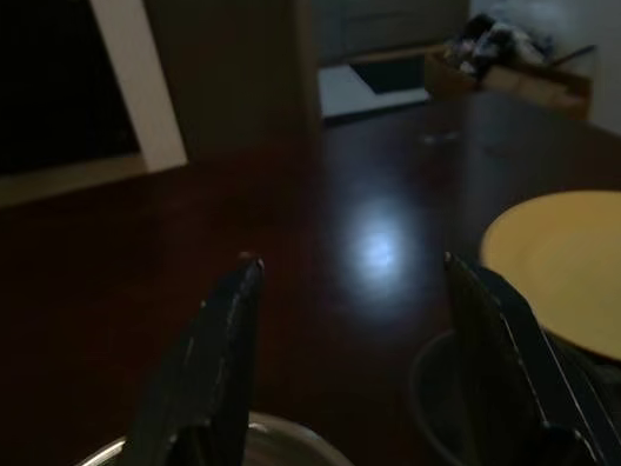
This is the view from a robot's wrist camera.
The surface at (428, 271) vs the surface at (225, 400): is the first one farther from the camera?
Yes.
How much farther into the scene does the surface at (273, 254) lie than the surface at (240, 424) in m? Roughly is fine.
Approximately 0.36 meters.
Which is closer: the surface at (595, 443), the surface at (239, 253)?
The surface at (595, 443).
